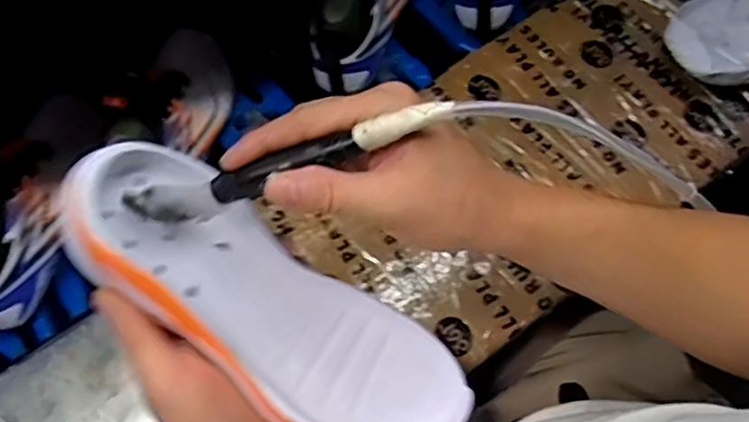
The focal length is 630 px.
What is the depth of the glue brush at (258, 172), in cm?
31.4
